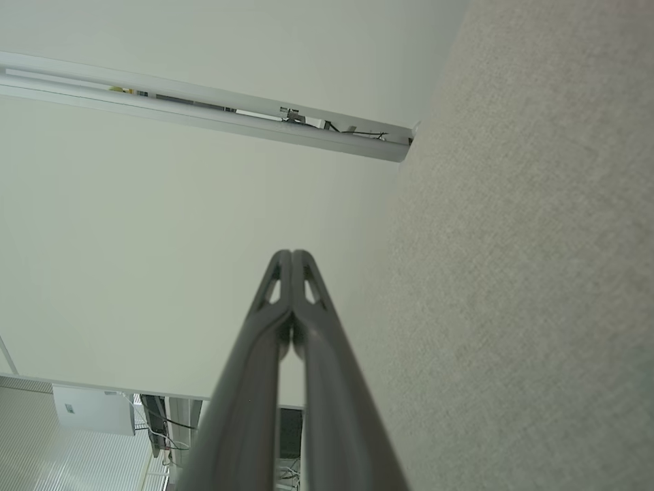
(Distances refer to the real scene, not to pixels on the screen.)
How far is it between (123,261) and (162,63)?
49.4 centimetres

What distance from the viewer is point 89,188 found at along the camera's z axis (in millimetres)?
699

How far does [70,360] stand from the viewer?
1.021 m

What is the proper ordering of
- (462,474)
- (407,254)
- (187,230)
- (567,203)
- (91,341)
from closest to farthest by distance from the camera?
(567,203), (462,474), (407,254), (187,230), (91,341)

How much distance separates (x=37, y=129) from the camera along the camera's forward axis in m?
0.620

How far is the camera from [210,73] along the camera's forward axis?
590 millimetres

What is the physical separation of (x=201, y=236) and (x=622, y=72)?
76.9cm

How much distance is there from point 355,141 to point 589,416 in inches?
23.69

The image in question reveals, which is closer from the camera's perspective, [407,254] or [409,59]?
[407,254]

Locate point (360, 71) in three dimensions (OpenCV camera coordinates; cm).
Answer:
(5.9, -30.8, 59.9)

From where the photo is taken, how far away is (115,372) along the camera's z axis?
1.064 meters

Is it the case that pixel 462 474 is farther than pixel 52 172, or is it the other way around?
pixel 52 172

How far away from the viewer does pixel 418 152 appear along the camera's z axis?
0.349 m

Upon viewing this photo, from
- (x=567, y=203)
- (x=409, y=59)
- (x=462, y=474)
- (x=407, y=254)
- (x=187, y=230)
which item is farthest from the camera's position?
(x=187, y=230)

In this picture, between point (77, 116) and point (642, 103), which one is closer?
point (642, 103)

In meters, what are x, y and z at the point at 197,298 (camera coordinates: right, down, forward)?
(-0.353, 0.144, 0.892)

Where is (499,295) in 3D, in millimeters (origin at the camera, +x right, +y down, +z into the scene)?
(96, 28, 198)

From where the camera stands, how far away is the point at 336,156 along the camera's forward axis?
2.275 ft

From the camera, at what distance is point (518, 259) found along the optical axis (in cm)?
18.8

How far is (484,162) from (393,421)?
0.718ft

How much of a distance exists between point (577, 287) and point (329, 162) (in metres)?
0.588

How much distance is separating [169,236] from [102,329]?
0.439 meters

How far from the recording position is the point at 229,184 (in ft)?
2.341
